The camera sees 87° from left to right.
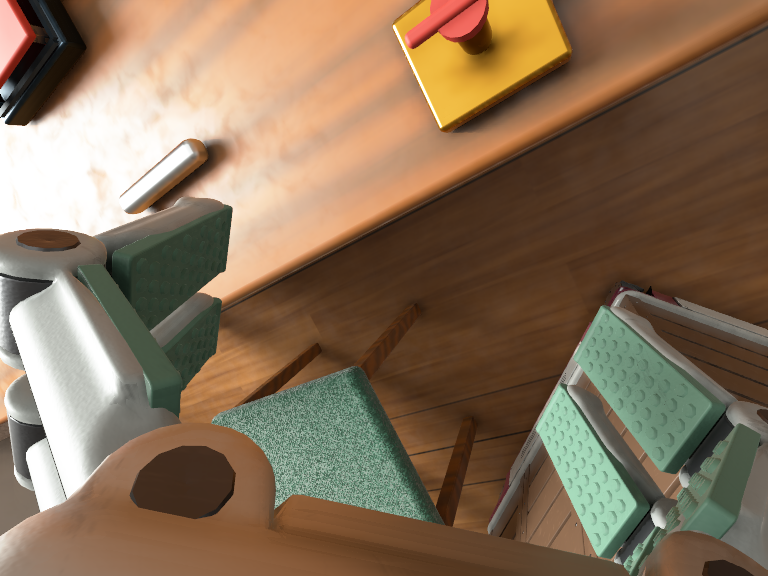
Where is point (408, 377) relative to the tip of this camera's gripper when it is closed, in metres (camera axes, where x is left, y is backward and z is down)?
(-0.070, -1.112, 0.263)

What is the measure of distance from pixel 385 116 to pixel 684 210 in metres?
0.857

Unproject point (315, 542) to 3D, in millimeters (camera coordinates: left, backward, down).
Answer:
(6, -34, 22)

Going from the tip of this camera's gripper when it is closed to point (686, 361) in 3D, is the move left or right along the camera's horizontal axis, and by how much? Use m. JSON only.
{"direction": "right", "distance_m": 0.067}

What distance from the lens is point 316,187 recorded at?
0.342 meters

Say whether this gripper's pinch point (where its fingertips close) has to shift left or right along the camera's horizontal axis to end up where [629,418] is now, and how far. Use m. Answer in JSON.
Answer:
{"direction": "right", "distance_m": 0.056}

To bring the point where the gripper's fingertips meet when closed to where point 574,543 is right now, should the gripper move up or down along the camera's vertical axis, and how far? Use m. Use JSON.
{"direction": "down", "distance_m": 0.359}

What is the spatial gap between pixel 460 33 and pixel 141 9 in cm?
31.4

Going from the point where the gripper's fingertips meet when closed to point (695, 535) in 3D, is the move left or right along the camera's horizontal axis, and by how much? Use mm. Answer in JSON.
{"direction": "right", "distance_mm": 31}

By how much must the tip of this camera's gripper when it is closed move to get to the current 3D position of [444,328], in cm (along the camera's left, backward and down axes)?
(-16.7, -102.1, 10.3)

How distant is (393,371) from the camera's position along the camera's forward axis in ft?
4.113

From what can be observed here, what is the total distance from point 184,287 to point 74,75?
45.4 centimetres

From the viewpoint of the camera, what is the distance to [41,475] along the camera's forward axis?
2.75 inches

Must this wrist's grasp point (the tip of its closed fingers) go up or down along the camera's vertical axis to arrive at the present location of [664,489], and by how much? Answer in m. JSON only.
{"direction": "down", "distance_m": 0.205}

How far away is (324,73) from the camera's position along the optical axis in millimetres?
311

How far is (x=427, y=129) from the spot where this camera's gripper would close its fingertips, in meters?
0.214

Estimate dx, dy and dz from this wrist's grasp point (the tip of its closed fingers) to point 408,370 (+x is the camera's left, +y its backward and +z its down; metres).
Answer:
(-0.070, -1.105, 0.240)

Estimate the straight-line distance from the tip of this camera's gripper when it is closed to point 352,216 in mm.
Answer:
224

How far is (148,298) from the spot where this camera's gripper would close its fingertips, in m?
0.071

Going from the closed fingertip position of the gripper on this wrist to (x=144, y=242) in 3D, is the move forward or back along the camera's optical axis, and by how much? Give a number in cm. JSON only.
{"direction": "back", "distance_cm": 4.9}
